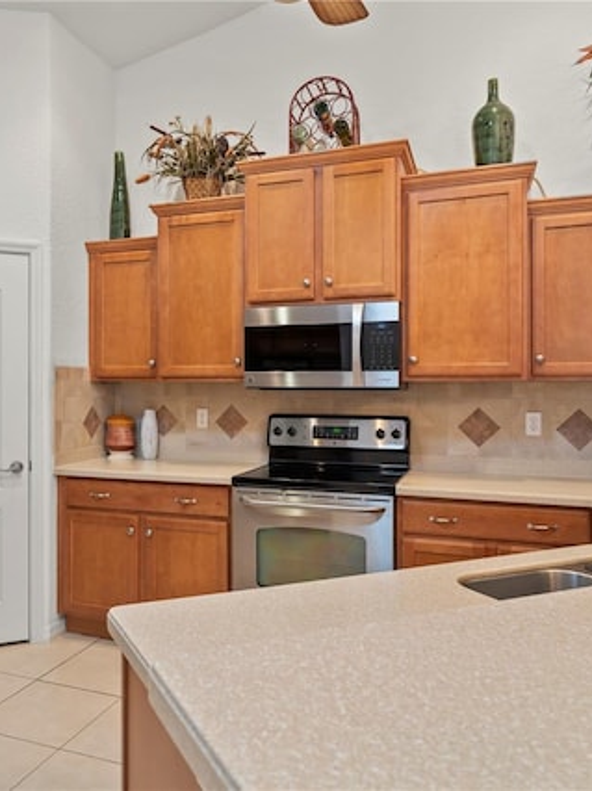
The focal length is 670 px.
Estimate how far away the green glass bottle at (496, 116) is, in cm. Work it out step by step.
Edge pixels: (493, 77), (493, 165)
True span ≈ 38.4 cm
Span in the image = 165 - 77 = 88 px
Distance = focal length * true span / span in the image = 670 * 38.4 / 88 = 292.4 cm
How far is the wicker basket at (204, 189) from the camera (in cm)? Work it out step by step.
Edge pixels: (182, 189), (222, 185)
True span ≈ 21.4 cm
Span in the image = sqrt((222 - 182)^2 + (189 - 185)^2) = 40 px
Distance = focal length * true span / span in the image = 670 * 21.4 / 40 = 358.4 cm
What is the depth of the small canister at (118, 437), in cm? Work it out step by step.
Edge pixels: (120, 414), (120, 460)
True span ≈ 26.4 cm
Span in the image = 460 - 414 = 46 px
Distance = focal length * true span / span in the image = 670 * 26.4 / 46 = 384.5 cm
